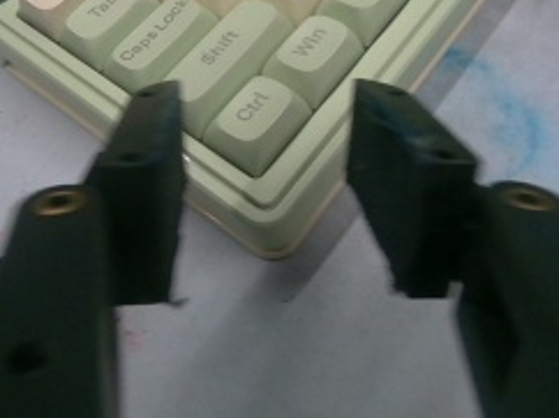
the Ctrl key span across (mm)	22
camera-to-Ctrl key distance (mm)	118
